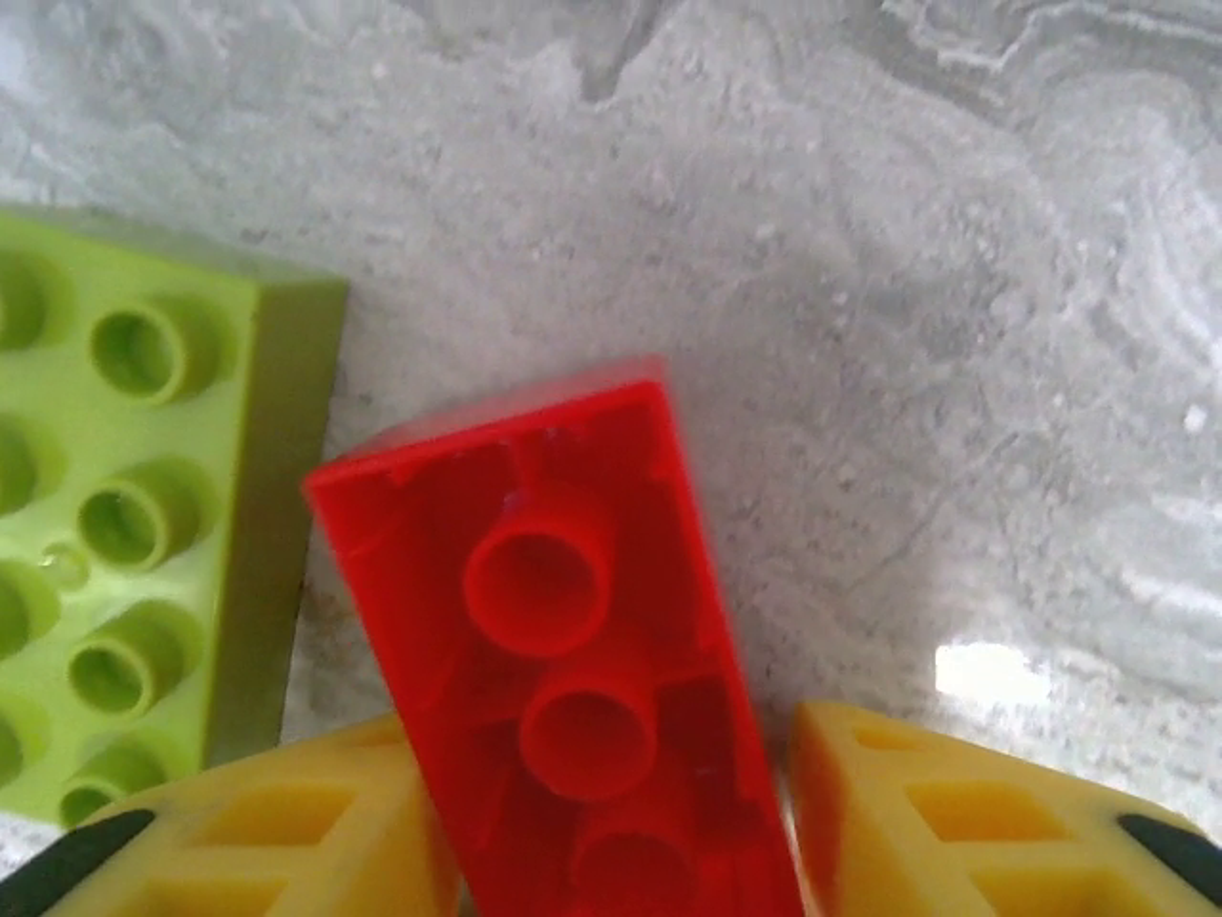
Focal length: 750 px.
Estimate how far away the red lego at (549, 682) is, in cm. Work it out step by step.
Actual span ≈ 3.0 cm
Edge pixels: (404, 721), (730, 634)
Apparent span = √((730 − 404)² + (721 − 634)²) = 337 px
Distance = focal length × actual span ÷ apparent span = 750 × 3.0 ÷ 337 = 6.7 cm
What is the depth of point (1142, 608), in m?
0.086
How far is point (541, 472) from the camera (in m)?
0.070
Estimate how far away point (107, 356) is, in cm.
6.4
